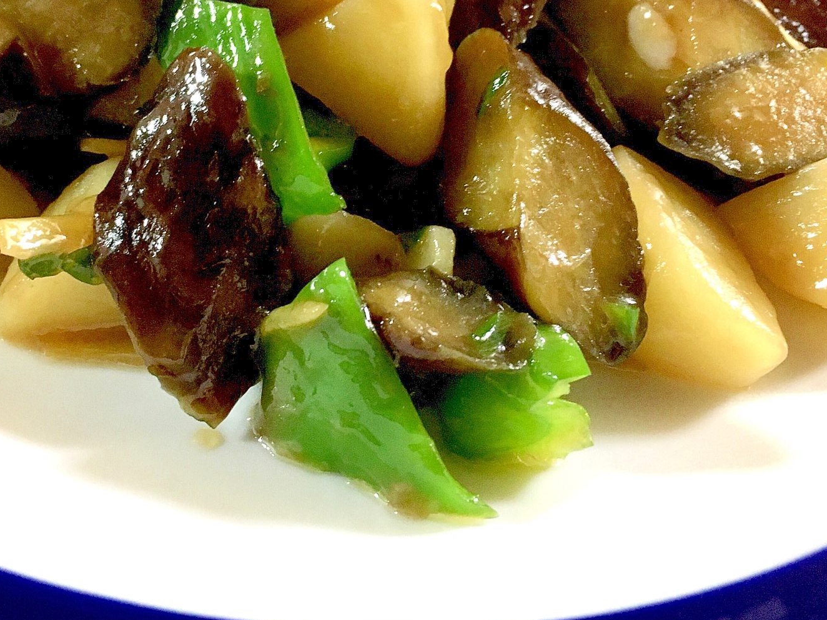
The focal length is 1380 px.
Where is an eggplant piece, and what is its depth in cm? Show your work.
Location: (195, 236)
Edges: (188, 49), (203, 419)
Apparent size = √((203 − 188)² + (419 − 49)²) = 370 px
Real size ≈ 4.9 cm
Depth = focal length × real size / apparent size = 1380 × 4.9 / 370 = 18.3 cm
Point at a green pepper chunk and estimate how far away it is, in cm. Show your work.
Location: (350, 402)
Edges: (283, 307), (430, 512)
Apparent size = √((430 − 283)² + (512 − 307)²) = 252 px
Real size ≈ 3.3 cm
Depth = focal length × real size / apparent size = 1380 × 3.3 / 252 = 18.1 cm
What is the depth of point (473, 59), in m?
0.214
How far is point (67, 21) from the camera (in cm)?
20.3
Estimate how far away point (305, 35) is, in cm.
21.1
